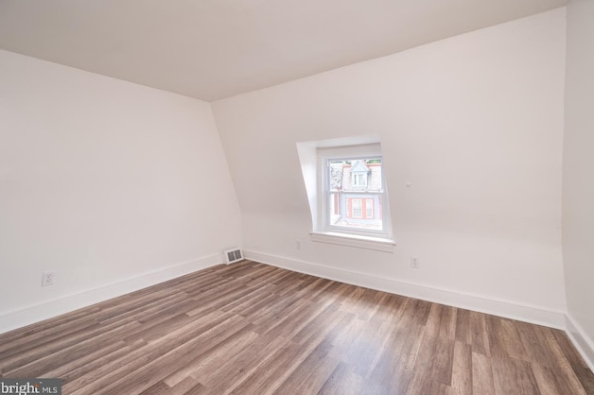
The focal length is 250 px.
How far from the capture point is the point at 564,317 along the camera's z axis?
6.89ft

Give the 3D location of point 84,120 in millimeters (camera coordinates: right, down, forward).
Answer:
(-2162, -784, 2586)

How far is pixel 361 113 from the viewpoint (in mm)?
2493

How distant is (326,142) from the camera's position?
318 centimetres

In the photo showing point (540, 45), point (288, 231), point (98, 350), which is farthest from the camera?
point (288, 231)

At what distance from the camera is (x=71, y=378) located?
170 cm

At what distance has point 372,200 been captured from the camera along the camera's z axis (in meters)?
3.32

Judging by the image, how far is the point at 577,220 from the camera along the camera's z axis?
1.78m

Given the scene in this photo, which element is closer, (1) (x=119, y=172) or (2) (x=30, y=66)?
(2) (x=30, y=66)

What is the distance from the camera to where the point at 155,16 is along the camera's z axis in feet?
5.45

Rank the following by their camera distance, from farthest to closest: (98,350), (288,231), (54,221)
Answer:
(288,231) > (54,221) > (98,350)

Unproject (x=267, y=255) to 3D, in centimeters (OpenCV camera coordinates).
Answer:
(-48, 94, 407)

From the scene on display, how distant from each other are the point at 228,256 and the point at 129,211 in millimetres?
1591

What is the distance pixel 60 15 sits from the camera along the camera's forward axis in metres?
1.66

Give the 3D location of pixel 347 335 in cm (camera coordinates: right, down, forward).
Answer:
(43, 118, 213)

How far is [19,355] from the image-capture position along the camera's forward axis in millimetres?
1938

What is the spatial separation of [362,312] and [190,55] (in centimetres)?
286

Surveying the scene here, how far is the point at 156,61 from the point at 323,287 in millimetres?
2967

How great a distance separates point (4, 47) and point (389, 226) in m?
4.01

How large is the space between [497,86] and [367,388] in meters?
2.29

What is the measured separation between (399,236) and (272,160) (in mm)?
1879

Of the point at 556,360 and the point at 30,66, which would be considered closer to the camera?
the point at 556,360

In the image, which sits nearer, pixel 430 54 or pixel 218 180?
pixel 430 54
